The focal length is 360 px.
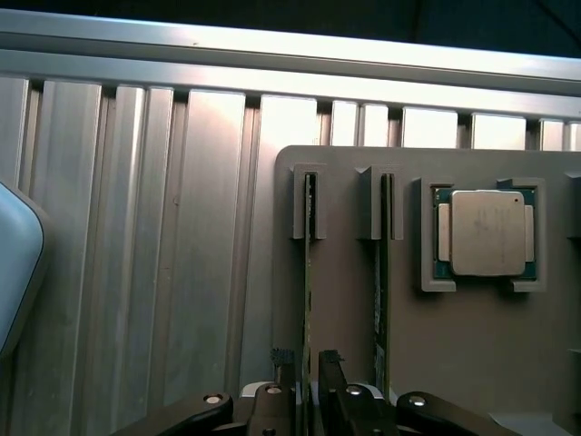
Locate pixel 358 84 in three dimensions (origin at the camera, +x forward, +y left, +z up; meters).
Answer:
(0.201, -0.039, 0.078)

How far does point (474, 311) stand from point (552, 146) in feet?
0.343

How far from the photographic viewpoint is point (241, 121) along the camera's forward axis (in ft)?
0.649

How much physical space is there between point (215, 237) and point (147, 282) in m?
0.044

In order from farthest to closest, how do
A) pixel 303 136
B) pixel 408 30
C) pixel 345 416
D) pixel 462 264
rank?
pixel 408 30
pixel 303 136
pixel 462 264
pixel 345 416

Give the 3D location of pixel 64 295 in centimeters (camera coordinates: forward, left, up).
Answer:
(19.1, 12.1, -4.0)

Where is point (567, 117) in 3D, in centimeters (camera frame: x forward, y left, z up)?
(20.3, -16.0, 6.0)

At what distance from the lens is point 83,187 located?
19.3 cm

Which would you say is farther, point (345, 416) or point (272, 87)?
point (272, 87)

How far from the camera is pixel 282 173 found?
19.1 cm

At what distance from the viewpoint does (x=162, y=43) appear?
197 millimetres

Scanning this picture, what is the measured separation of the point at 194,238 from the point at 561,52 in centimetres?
139.8

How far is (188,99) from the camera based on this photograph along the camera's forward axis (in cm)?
19.8

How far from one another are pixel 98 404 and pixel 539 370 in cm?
23.7

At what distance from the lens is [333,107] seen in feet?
0.657

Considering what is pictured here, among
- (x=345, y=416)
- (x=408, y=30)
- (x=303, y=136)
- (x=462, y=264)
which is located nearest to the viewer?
(x=345, y=416)

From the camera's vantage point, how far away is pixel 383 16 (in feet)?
3.564

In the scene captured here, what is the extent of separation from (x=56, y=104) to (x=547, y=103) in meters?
0.277

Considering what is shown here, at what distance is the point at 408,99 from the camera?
20.1 cm

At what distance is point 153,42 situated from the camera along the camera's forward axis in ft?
0.646

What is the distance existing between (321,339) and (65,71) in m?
0.201

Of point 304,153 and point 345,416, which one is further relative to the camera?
point 304,153

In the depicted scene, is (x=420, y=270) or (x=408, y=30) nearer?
(x=420, y=270)
